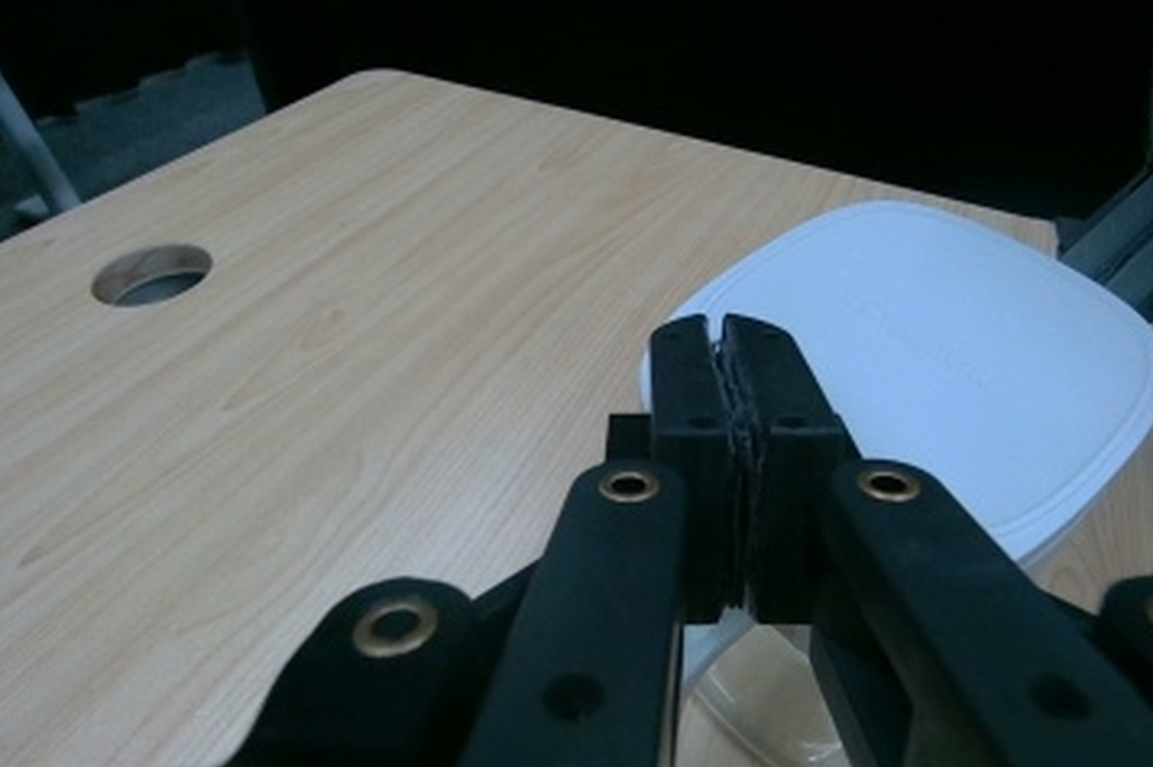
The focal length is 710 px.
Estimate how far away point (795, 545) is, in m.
0.086
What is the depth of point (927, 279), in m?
0.133
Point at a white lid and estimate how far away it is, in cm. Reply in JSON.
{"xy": [989, 367], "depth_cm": 11.6}
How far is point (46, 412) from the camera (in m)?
0.263
